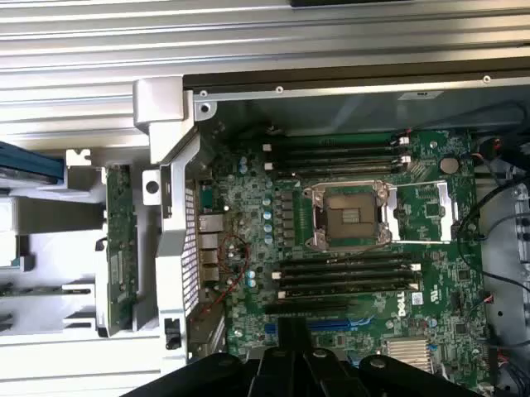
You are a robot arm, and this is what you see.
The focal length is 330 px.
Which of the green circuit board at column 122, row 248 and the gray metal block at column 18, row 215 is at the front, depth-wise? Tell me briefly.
The gray metal block, I think.
